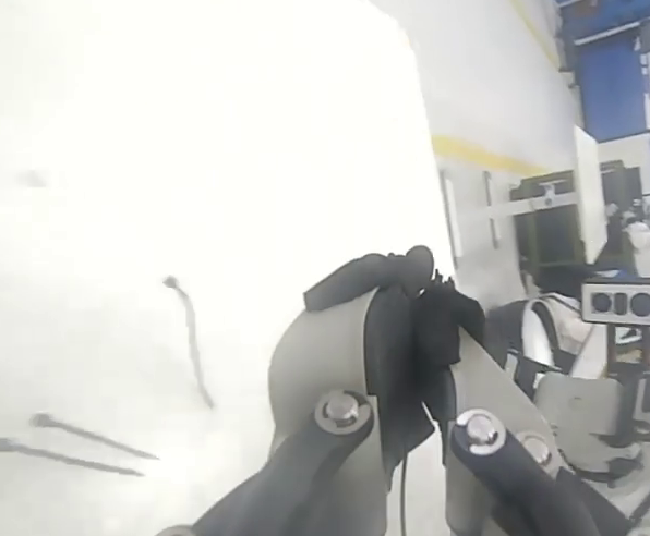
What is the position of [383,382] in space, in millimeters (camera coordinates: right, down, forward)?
(14, 27, 109)

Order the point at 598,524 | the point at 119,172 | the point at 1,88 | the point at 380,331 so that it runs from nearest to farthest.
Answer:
the point at 598,524 < the point at 380,331 < the point at 1,88 < the point at 119,172

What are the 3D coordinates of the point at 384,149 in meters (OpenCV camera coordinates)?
(0.070, -0.124, 0.525)

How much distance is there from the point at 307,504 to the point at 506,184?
349.0 centimetres

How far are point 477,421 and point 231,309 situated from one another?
0.852 feet

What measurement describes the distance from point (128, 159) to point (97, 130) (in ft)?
0.062

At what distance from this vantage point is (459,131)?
270.7cm

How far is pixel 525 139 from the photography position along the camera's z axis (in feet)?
12.284

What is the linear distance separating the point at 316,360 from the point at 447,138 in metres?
2.630

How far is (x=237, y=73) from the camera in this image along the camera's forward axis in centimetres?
36.8

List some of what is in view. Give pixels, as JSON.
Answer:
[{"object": "curved tie", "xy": [193, 346]}, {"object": "thin black zip tie", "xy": [405, 519]}]

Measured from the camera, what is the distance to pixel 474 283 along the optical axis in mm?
2582

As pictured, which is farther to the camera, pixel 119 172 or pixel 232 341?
pixel 232 341

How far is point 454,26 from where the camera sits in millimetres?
2814

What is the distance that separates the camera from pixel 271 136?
1.272ft

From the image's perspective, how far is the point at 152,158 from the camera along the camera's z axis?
0.305 m

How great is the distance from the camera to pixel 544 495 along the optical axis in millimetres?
69

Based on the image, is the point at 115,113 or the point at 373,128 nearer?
the point at 115,113
